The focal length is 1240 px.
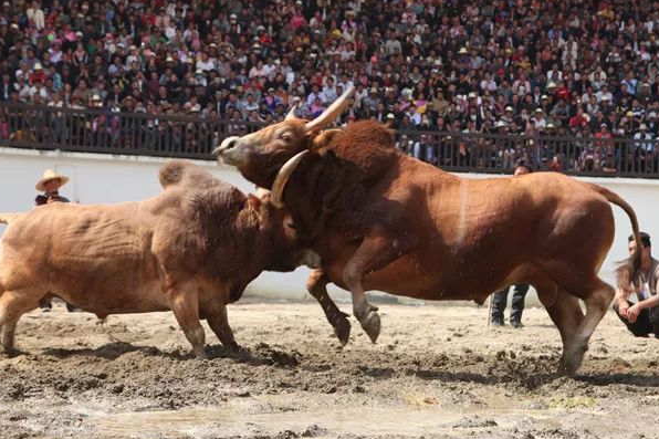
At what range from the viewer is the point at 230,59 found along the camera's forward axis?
24.0m

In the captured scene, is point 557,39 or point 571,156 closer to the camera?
point 571,156

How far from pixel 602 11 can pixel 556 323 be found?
60.0 ft

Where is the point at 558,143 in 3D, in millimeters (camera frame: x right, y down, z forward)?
(3771, -1254, 20380)

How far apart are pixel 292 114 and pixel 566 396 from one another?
3.38 metres

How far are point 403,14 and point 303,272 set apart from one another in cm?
959

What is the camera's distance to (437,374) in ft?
32.9

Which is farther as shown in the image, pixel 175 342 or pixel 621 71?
pixel 621 71

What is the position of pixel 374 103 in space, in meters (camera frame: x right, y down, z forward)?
(0.83, -2.16, 23.13)

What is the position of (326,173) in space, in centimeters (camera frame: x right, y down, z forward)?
(-2, -38, 1010)

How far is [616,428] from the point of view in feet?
25.9

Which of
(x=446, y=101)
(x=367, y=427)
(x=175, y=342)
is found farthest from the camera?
(x=446, y=101)

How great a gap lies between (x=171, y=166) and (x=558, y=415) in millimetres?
4061

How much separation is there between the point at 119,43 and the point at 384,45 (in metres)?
5.44

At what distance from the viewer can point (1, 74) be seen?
70.2ft

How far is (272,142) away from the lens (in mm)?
10163

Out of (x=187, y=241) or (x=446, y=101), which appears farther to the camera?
(x=446, y=101)

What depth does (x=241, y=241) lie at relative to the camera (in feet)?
34.0

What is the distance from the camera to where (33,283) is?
1038 centimetres

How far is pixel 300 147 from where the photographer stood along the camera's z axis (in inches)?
403

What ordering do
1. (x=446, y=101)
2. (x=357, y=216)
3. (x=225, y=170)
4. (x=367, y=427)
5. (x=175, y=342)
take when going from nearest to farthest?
(x=367, y=427)
(x=357, y=216)
(x=175, y=342)
(x=225, y=170)
(x=446, y=101)

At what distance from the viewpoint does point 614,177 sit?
20.0 meters

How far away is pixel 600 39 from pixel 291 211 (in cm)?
1808
